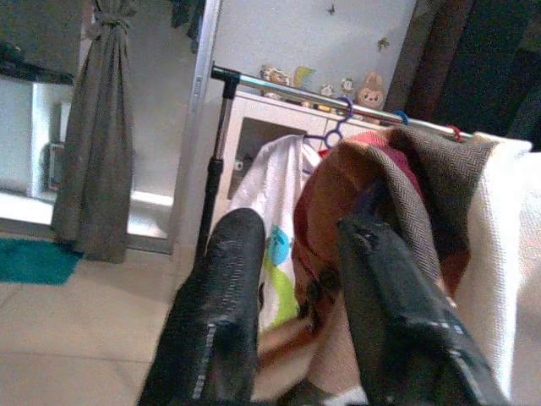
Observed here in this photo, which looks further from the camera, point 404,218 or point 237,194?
point 237,194

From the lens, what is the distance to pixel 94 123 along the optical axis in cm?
123.8

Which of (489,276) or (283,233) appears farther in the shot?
(283,233)

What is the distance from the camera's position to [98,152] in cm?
125.6

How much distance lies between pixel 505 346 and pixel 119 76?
133.3 centimetres

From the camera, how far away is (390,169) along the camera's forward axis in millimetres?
112

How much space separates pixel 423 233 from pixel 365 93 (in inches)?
55.27

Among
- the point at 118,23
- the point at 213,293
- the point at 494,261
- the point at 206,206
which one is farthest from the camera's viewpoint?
the point at 118,23

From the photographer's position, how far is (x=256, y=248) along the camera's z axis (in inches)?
3.15

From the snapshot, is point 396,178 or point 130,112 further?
point 130,112

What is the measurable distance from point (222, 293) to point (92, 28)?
1.367 metres

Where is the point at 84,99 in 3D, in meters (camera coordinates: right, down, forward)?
(-0.664, -0.368, 1.199)

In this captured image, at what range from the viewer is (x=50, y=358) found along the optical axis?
3.171 ft

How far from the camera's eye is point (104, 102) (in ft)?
3.969

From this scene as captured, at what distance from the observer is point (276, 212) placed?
0.790 m

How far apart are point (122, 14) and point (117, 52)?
118 millimetres

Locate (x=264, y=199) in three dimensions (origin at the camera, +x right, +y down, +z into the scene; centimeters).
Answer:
(-2.0, -1.1, 79.3)

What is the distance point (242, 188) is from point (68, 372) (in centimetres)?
71.2

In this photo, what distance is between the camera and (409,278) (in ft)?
0.216

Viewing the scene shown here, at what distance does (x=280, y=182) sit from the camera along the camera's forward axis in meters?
0.778

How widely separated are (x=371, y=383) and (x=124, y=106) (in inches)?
52.85

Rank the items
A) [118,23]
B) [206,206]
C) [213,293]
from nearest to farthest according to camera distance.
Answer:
[213,293] → [206,206] → [118,23]

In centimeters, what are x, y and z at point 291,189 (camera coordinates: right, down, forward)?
(4.1, -3.1, 76.8)
